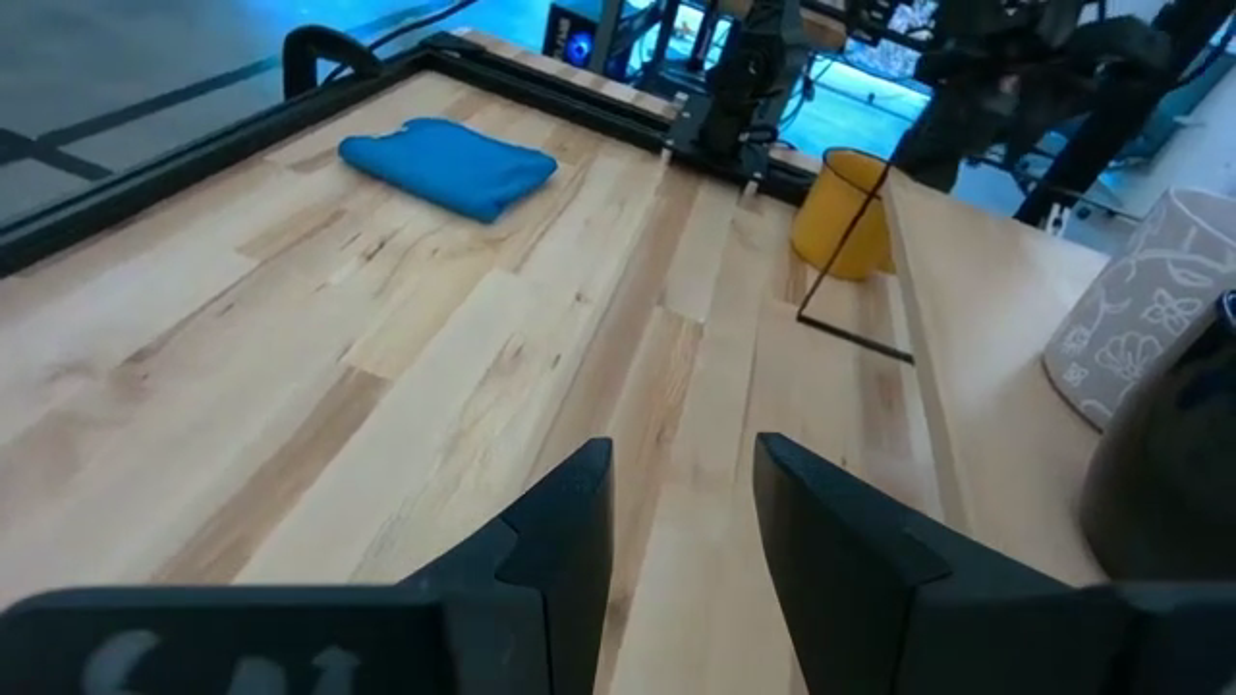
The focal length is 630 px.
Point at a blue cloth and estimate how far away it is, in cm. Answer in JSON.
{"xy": [456, 166], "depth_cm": 56.8}
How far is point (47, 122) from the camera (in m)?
1.801
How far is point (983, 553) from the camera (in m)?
0.064
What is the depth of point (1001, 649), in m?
0.046
